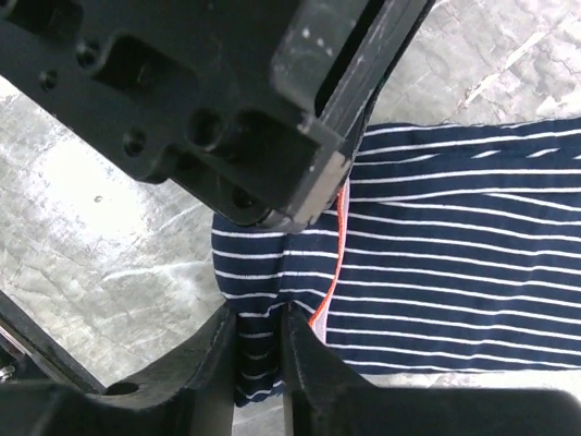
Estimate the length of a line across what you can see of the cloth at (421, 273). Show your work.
Real size ≈ 9.5 cm
Opposite edges: (407, 123), (431, 372)
Size in pixels = √((431 - 407)² + (372 - 123)²) = 250 px
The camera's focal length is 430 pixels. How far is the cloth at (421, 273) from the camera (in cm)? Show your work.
Depth = focal length · real size / size in pixels = 430 · 9.5 / 250 = 16.3 cm
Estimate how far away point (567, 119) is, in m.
0.161
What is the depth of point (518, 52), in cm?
15.9
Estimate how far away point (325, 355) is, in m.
0.096
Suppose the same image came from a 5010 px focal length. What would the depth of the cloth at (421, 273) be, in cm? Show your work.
Depth = focal length · real size / size in pixels = 5010 · 9.5 / 250 = 190.4 cm
